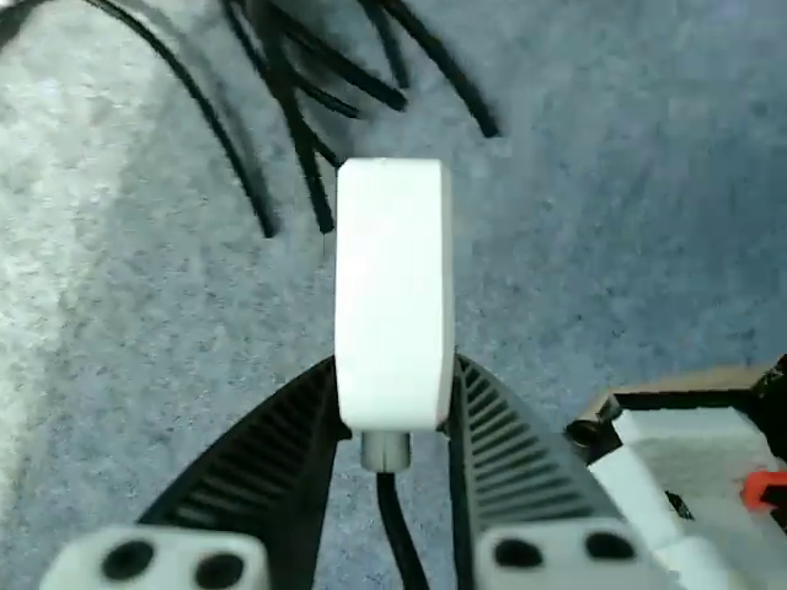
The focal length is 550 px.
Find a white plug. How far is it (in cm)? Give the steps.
Location: (391, 283)
Edge pixels: (394, 159), (394, 430)
Apparent size = 430 − 159 = 271 px
Real size ≈ 5.3 cm
Depth = focal length × real size / apparent size = 550 × 5.3 / 271 = 10.8 cm
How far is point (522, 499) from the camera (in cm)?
8.4
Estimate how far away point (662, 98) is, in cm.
18.1
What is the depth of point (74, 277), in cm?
21.0
